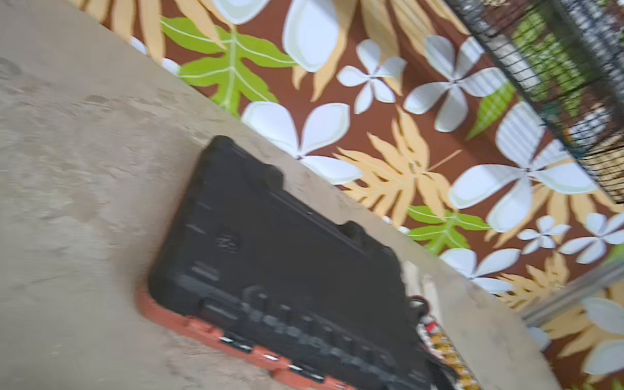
Looking at this photo, what's the depth of the point at [393, 388]?
a. 28cm b. 17cm
a

Looking at this photo, what's the depth of the point at [48, 48]?
a. 108cm b. 62cm c. 36cm
c

Looking at this photo, what's the depth of the point at [353, 84]?
a. 56cm b. 37cm
a

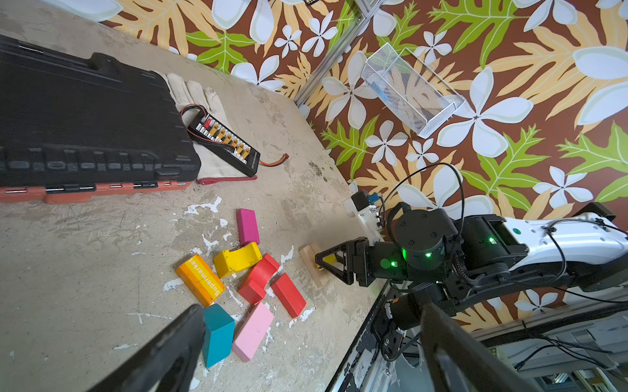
Looking at this photo, what's the depth of the point at [439, 192]?
a. 71cm b. 142cm
a

Looking at this photo, what's the depth of the point at [197, 283]?
a. 27cm b. 54cm c. 110cm d. 222cm
a

Looking at this photo, what's the depth of the point at [239, 216]?
a. 37cm b. 6cm c. 20cm d. 10cm
a

